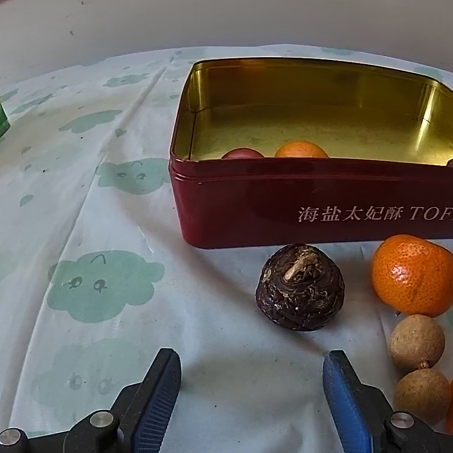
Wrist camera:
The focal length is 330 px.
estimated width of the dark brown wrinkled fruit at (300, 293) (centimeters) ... 3.6
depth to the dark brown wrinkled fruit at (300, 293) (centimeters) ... 12.6
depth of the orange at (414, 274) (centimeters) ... 11.9
